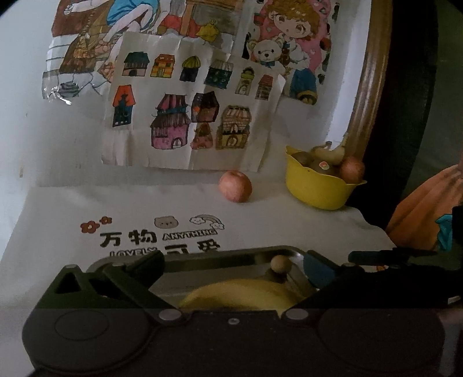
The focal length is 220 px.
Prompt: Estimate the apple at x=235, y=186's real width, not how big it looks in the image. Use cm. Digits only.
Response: 7

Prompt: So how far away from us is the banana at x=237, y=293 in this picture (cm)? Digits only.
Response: 20

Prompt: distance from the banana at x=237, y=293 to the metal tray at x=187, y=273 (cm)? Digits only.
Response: 9

